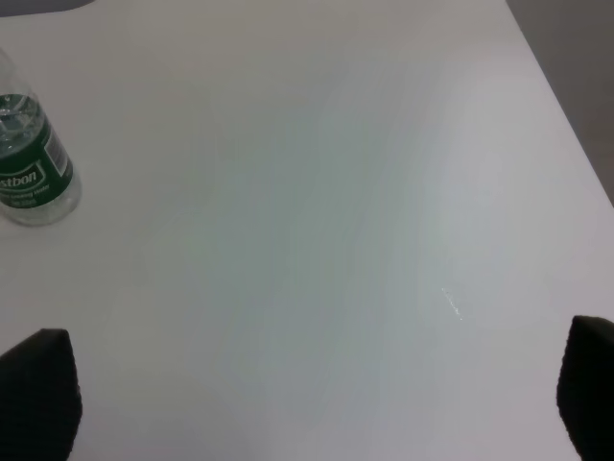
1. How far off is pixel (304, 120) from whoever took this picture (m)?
0.495 m
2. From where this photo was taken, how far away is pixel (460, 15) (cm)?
58.7 cm
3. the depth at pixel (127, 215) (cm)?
42.9 cm
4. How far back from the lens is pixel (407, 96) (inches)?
20.2 in
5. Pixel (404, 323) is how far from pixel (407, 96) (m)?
0.225 m
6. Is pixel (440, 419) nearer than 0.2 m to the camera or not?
nope
